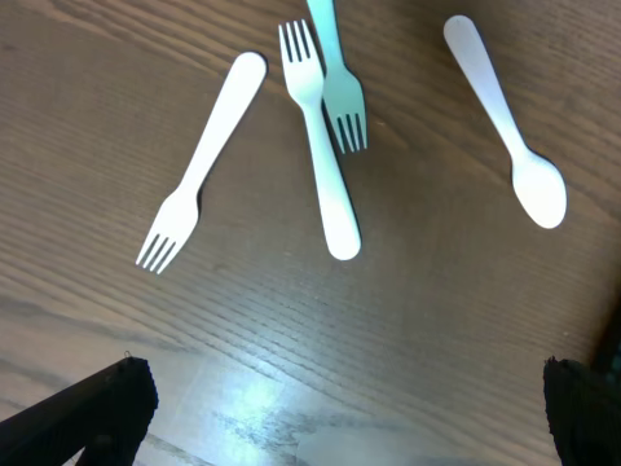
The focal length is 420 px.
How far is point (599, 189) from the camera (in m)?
0.29
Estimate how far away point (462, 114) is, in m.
0.29
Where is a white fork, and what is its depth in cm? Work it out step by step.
Position in the image: (174, 225)
Edge pixels: (151, 269), (259, 54)
Span in the image = √((259 - 151)² + (269 - 54)²) = 241 px
Actual span ≈ 16.4 cm
Depth = focal length · actual span / span in the image = 420 · 16.4 / 241 = 28.6 cm
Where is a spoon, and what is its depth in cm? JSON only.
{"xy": [538, 183], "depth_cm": 28.6}
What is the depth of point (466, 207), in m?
0.29
